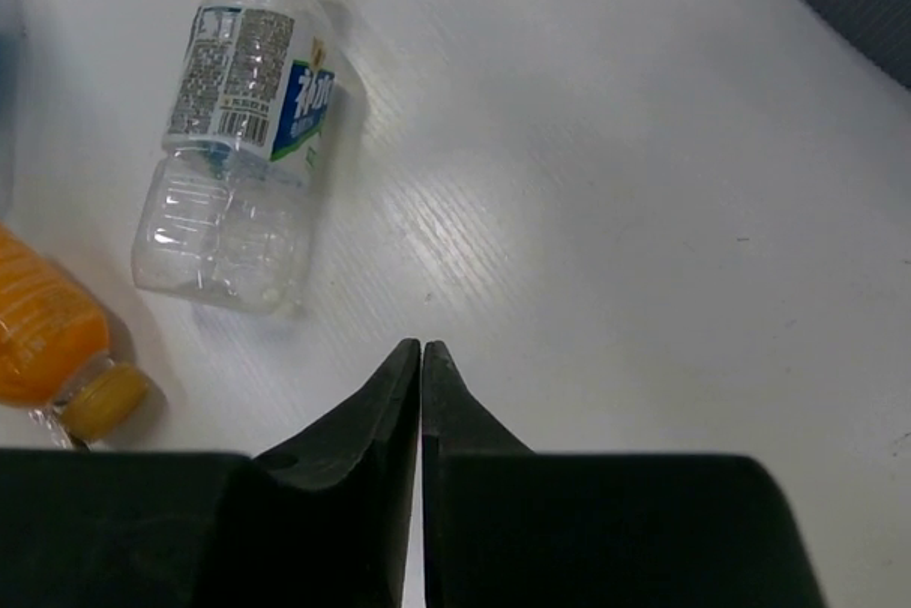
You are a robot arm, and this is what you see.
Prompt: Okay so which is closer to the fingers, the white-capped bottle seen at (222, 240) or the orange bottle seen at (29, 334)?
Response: the white-capped bottle

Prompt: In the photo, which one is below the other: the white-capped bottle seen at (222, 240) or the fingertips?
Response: the fingertips

